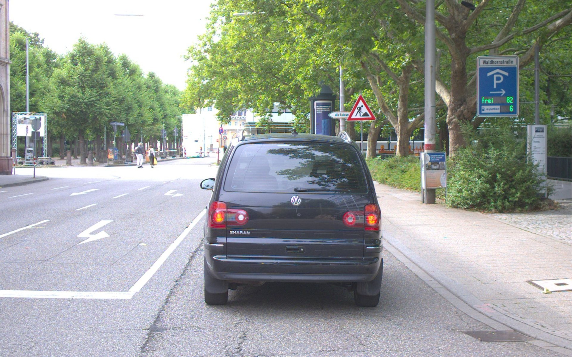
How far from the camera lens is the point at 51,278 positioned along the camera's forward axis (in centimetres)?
1223

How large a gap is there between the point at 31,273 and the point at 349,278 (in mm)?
5199

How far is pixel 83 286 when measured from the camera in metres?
11.6

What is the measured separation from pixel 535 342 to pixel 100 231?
1106 cm

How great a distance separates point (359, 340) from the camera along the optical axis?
8674 mm

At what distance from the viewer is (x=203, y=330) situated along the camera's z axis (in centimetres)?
907

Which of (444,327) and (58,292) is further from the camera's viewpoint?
(58,292)

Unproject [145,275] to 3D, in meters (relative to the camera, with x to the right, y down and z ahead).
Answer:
(-1.71, 1.24, 12.59)

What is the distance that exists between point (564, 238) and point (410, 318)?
25.1ft

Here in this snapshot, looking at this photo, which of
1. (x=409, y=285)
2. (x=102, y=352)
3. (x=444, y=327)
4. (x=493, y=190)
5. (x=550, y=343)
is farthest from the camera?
(x=493, y=190)

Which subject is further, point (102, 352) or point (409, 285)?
point (409, 285)

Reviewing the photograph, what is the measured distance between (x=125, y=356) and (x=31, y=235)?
9873 mm

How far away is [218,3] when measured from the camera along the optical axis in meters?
70.4

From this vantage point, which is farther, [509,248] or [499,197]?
[499,197]

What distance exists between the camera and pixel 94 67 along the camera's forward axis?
7761cm

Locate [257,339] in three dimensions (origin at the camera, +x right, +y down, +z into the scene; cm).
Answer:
(-23, 139, 866)

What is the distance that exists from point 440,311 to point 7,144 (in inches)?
1829

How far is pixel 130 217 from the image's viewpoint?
21.5 metres

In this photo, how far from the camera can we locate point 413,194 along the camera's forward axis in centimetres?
2940

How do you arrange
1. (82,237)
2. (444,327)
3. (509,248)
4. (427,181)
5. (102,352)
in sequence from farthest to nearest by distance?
(427,181) > (82,237) > (509,248) > (444,327) > (102,352)

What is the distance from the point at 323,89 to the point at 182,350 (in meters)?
45.6

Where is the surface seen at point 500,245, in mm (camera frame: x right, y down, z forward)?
(3430, 1108, 16138)

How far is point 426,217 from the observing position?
70.4 feet
